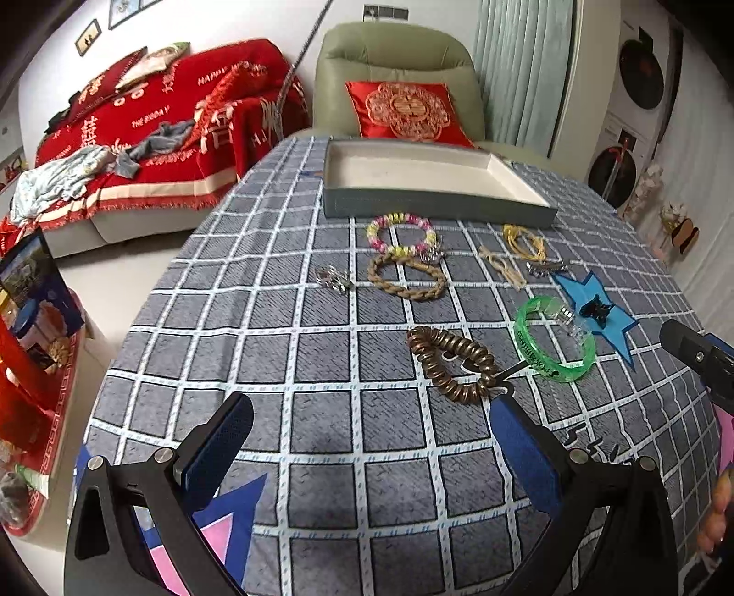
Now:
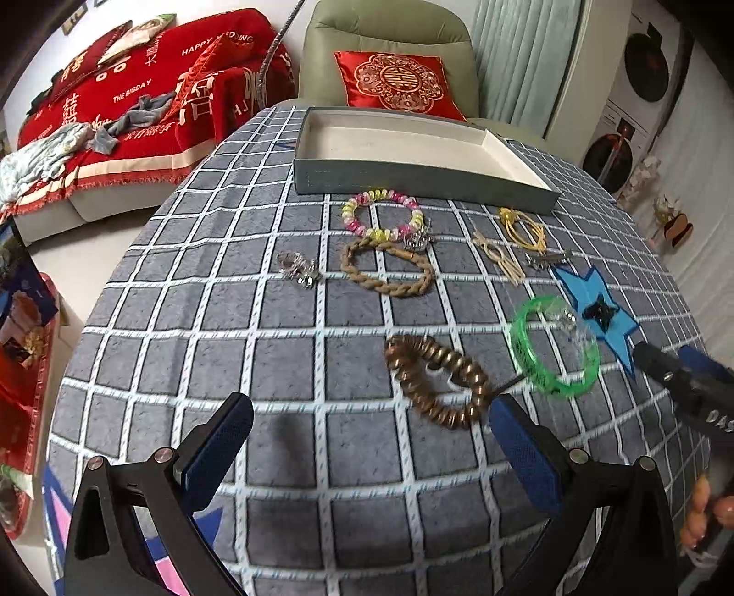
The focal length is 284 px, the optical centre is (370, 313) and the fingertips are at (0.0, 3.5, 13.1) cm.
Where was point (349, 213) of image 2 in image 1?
[372, 234]
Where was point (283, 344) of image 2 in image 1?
[322, 338]
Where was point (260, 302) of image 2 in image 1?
[301, 305]
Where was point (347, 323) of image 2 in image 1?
[376, 321]
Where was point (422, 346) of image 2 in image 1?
[439, 337]
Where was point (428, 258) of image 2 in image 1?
[441, 269]
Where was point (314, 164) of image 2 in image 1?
[340, 192]
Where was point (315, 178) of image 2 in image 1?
[342, 204]
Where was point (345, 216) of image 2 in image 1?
[369, 236]
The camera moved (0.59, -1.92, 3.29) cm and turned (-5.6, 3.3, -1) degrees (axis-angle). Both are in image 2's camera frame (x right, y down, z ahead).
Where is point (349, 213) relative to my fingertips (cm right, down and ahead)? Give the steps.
In image 1: (372, 234)
Lens distortion: too large to triangulate
Estimated depth ≈ 21.0 cm
Right of the camera ≈ -1.6 cm
Down from the camera ≈ -7.7 cm
From the fingertips = (right, down, depth) - fingertips = (-1.6, -7.7, 21.0) - (0.0, 3.5, 13.1) = (-1.6, -11.2, 7.9) cm
Would closing now pinch that exact spot? no
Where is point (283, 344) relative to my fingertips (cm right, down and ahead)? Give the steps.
In image 1: (322, 338)
Lens distortion: small
Without the rotation = (322, 338) rotated by (5.6, -3.3, 1) degrees = (305, 309)
Shift in y = 309 - 344 = -35 px
Pixels from centre = 309 - 313 = -4 px
Depth = (focal length × move down - pixels from centre × move ahead) / shift = (284 × (-1.92) - (-4) × 3.29) / (-35) = (-545.28 - (-13.16)) / (-35) = -532.12 / (-35) = 15.2 cm
Right of the camera = (x - centre x) × depth / focal length = (283 - 370) × 15.2 / 284 = -4.7 cm
Down from the camera = (y - centre y) × depth / focal length = (344 - 313) × 15.2 / 284 = 1.7 cm
From the fingertips = (right, down, depth) - fingertips = (-4.7, 1.7, 15.2) - (0.0, 3.5, 13.1) = (-4.7, -1.8, 2.1) cm
Would closing now pinch that exact spot? no
